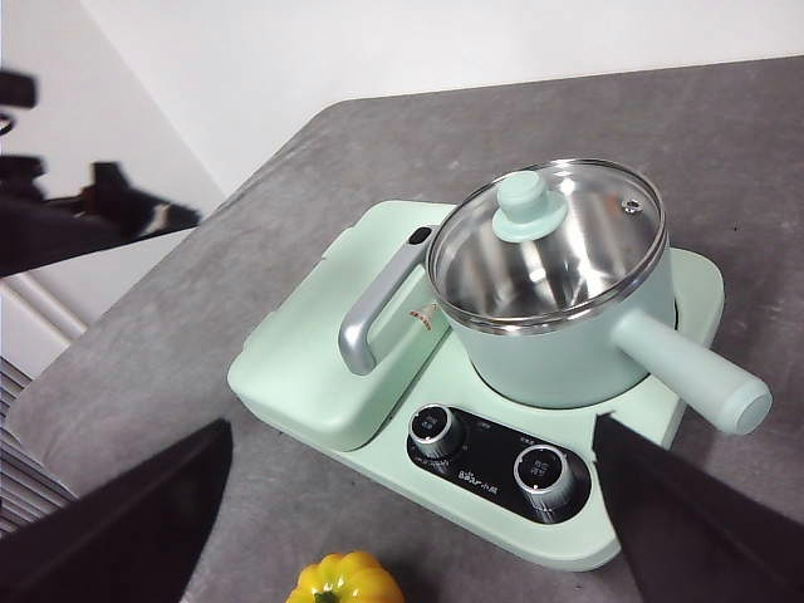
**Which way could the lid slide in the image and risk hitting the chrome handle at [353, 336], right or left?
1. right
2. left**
2

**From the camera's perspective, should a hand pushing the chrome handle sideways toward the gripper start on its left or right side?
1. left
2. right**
1

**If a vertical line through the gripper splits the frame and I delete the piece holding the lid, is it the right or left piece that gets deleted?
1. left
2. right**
2

